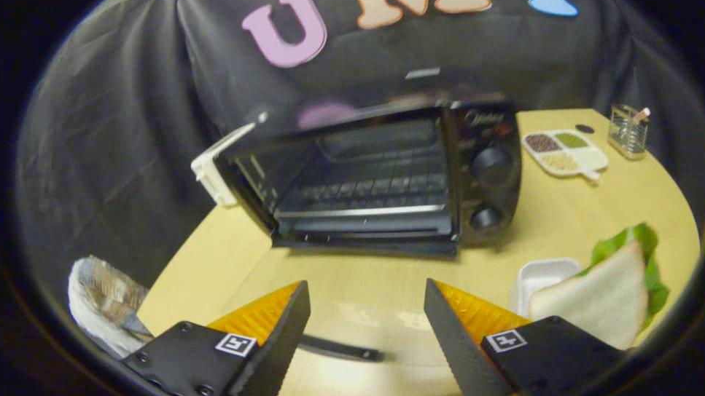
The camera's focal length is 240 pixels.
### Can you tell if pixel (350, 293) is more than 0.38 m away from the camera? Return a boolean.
false

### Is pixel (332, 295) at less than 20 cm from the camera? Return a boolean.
false

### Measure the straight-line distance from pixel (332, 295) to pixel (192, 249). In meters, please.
0.46 m

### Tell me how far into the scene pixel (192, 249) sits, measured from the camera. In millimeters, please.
524 mm

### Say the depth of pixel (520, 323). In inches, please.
3 in

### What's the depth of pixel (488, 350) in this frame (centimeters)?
6 cm

